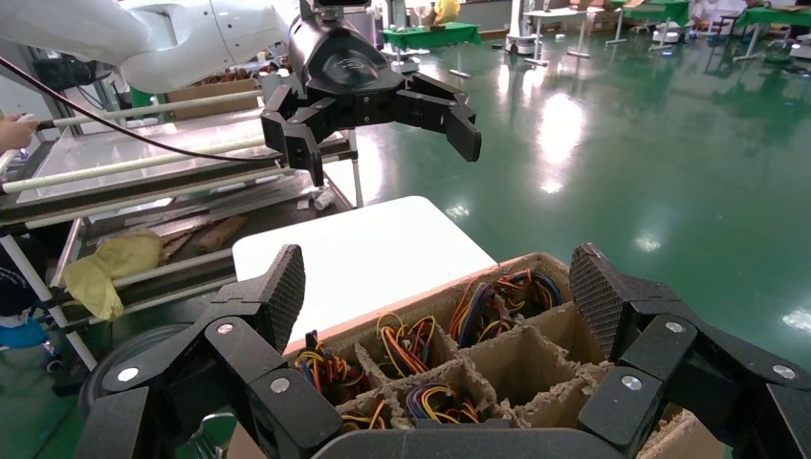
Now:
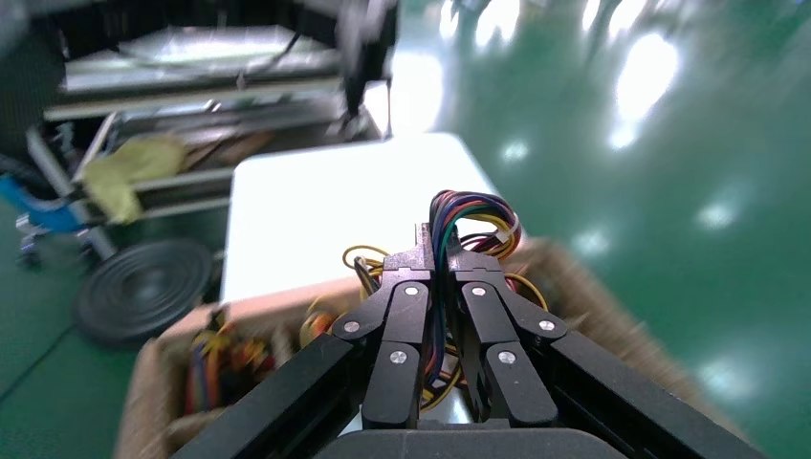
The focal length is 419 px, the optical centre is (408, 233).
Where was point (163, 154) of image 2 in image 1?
[142, 247]
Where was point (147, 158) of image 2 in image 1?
[127, 253]
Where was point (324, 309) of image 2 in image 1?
[387, 324]
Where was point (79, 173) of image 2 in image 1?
[57, 278]
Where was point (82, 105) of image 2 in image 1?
[70, 210]
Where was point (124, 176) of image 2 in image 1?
[106, 273]
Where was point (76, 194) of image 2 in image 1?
[53, 300]
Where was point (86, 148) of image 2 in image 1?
[59, 253]
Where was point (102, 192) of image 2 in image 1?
[82, 294]
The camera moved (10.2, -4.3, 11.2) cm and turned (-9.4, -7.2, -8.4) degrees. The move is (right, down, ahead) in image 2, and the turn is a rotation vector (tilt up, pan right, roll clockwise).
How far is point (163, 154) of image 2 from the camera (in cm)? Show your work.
Same point in image 1: (142, 247)
Lens distortion: small
Corrected for the turn = (142, 247) rotated by (9.4, 7.2, 8.4) degrees = (213, 146)
Parallax in x = 213 - 163 = 50 px
Pixels from centre = 213 - 408 = -195 px
Depth = (focal length · move right - pixels from centre · move ahead) / parallax = (419 · 10.2 - (-195) · 11.2) / 50 = (4273.8 - (-2184)) / 50 = 6457.8 / 50 = 129.2 cm
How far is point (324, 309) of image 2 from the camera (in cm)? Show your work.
Same point in image 1: (387, 324)
Lens distortion: small
Corrected for the turn = (387, 324) rotated by (9.4, 7.2, 8.4) degrees = (432, 254)
Parallax in x = 432 - 324 = 108 px
Pixels from centre = 432 - 408 = 24 px
Depth = (focal length · move right - pixels from centre · move ahead) / parallax = (419 · 10.2 - 24 · 11.2) / 108 = (4273.8 - 268.8) / 108 = 4005 / 108 = 37.1 cm
